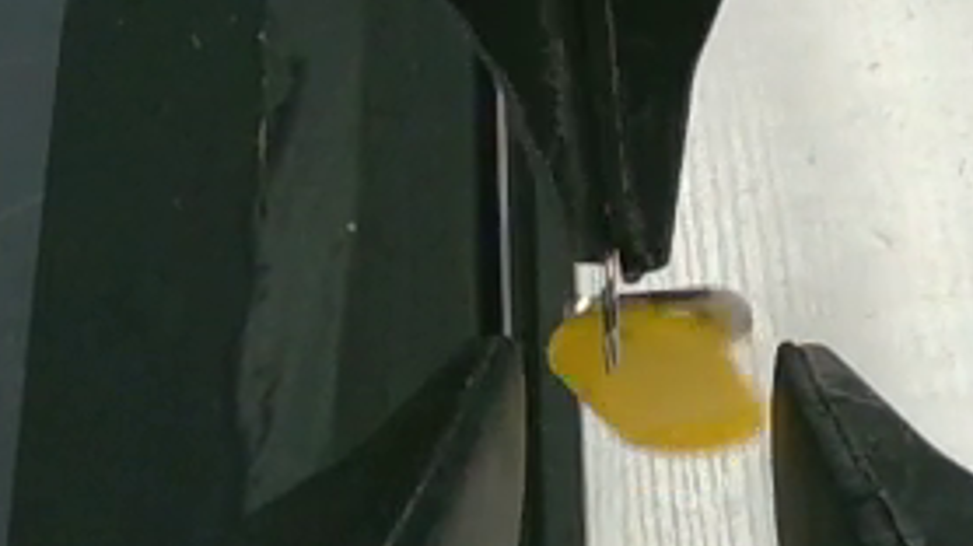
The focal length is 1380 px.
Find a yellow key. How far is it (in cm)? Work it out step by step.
Location: (680, 390)
Edge pixels: (554, 371), (747, 371)
Size in the image = 747 − 554 = 193 px
Real size ≈ 2.5 cm
Distance = focal length × real size / size in the image = 1380 × 2.5 / 193 = 17.9 cm
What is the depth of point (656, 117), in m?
0.138
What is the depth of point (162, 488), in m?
0.346
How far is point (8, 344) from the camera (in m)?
0.374
